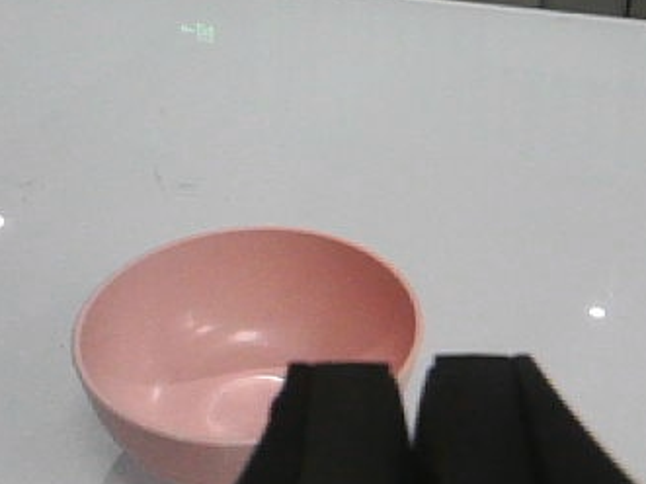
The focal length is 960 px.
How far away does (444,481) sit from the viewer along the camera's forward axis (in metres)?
0.088

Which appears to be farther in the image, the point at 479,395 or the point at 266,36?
the point at 266,36

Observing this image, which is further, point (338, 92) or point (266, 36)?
point (266, 36)

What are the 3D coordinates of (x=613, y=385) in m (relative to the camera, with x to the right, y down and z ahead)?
(0.132, 0.065, 0.434)

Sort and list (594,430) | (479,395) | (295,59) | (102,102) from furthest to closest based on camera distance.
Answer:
(295,59) > (102,102) > (594,430) > (479,395)

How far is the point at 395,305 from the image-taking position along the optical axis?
39.8 centimetres

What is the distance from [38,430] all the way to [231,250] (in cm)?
10.8

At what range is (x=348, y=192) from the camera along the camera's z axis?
1.902 feet

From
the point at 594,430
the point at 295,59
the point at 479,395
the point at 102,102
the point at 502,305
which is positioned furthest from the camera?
the point at 295,59

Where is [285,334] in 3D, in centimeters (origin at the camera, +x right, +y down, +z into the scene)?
(-1.6, 4.1, 43.6)

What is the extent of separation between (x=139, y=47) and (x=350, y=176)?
0.262 metres

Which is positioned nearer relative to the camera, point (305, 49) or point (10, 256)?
point (10, 256)

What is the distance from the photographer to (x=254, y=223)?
1.804ft

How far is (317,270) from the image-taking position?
1.422ft

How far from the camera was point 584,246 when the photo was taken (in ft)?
1.735

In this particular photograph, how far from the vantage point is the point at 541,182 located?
0.590 metres

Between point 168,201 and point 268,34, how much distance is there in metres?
0.280

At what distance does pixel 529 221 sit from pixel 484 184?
0.153ft

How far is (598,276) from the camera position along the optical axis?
0.506 m

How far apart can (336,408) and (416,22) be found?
758 mm

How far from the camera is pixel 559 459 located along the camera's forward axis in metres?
0.090

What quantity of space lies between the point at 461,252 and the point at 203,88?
26.8cm

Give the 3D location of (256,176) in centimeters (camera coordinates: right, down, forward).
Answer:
(-4.1, -4.0, 59.5)
